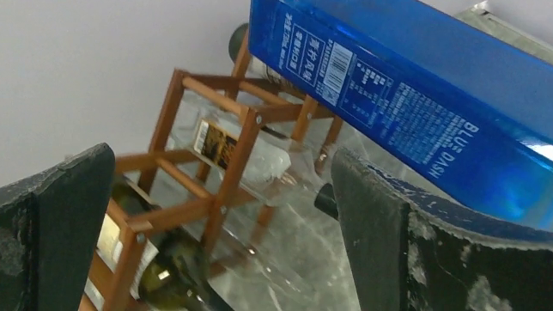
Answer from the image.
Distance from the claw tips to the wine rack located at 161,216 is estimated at 213 millimeters.
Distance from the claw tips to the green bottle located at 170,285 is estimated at 249 millimeters.
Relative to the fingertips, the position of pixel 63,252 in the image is lower.
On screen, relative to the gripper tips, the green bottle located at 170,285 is lower.
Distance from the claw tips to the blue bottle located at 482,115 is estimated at 116 millimeters.
